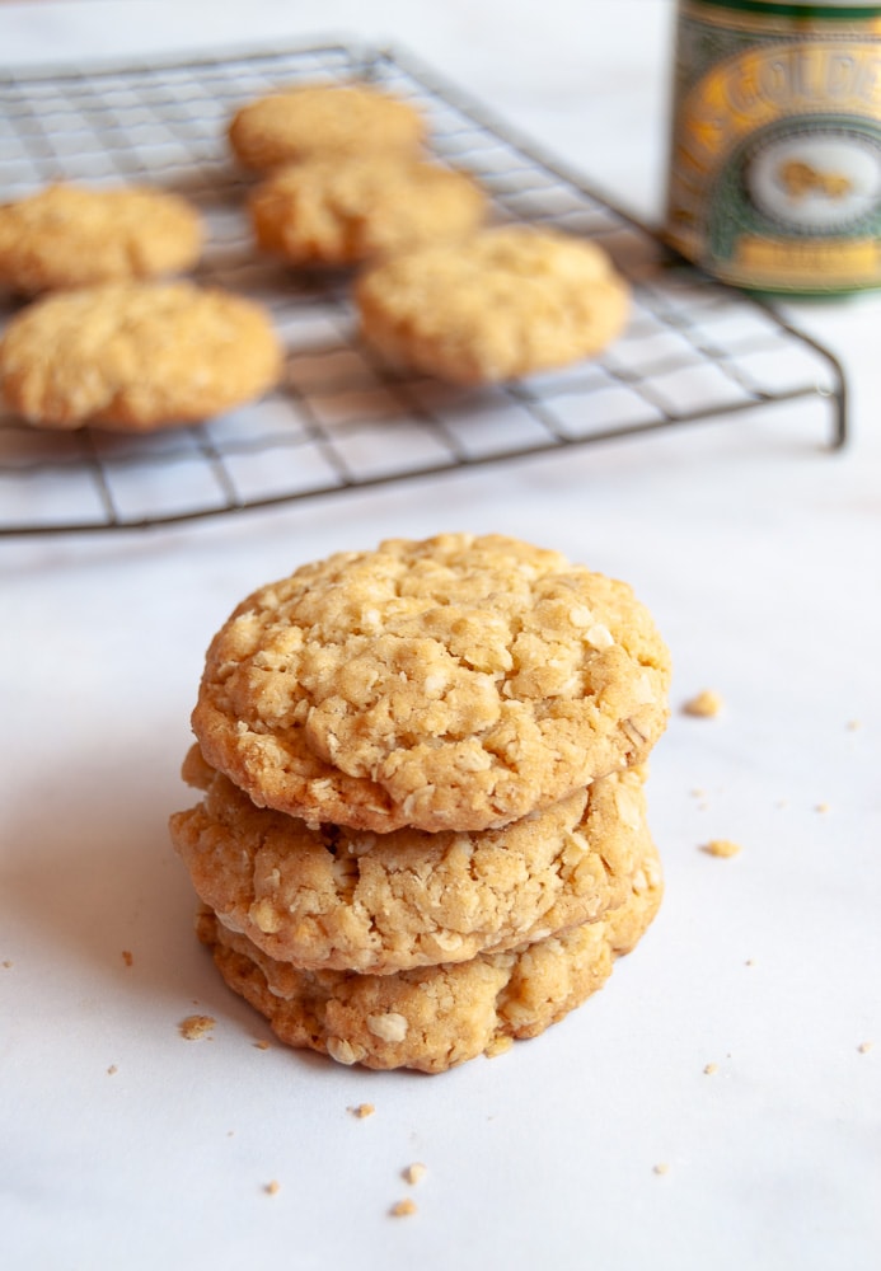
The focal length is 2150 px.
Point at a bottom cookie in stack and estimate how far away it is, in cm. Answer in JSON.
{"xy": [420, 919], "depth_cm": 32.9}
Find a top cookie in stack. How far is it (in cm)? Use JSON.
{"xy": [430, 686], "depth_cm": 33.4}
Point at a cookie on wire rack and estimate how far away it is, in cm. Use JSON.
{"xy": [492, 304], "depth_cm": 51.0}
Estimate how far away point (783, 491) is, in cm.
50.2
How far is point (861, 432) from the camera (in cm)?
52.6
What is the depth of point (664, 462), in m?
0.517
